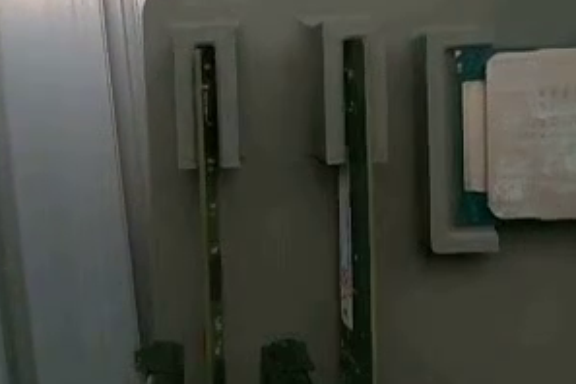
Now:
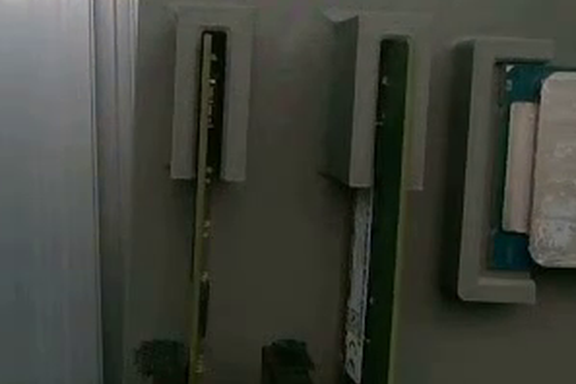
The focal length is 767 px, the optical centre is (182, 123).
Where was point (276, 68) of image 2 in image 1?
[262, 69]
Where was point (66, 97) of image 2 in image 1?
[89, 108]
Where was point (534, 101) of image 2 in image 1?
[481, 80]
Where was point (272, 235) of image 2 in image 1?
[271, 210]
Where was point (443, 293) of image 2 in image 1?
[420, 247]
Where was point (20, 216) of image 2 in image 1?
[58, 211]
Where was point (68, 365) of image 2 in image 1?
[109, 334]
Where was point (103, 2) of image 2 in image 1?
[114, 25]
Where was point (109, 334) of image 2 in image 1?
[141, 305]
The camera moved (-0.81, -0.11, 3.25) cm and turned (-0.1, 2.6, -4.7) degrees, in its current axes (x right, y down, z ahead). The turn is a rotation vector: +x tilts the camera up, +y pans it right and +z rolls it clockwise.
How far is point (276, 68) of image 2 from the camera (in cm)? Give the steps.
In image 1: (262, 69)
Lens distortion: small
With the camera's turn undone = (262, 69) rotated by (0.1, -2.6, 4.7) degrees = (231, 73)
Disparity in x = 231 - 276 = -45 px
Pixels from centre = 231 - 182 = 49 px
Depth = (focal length * move right - pixels from centre * move ahead) / disparity = (767 * (-0.81) - 49 * 3.25) / (-45) = (-621.27 - 159.25) / (-45) = -780.52 / (-45) = 17.3 cm
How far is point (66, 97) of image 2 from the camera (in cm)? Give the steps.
In image 1: (89, 108)
Lens distortion: small
With the camera's turn undone = (89, 108) rotated by (0.1, -2.6, 4.7) degrees = (55, 98)
Disparity in x = 55 - 66 = -11 px
Pixels from centre = 55 - 182 = -127 px
Depth = (focal length * move right - pixels from centre * move ahead) / disparity = (767 * (-0.81) - (-127) * 3.25) / (-11) = (-621.27 - (-412.75)) / (-11) = -208.52 / (-11) = 19.0 cm
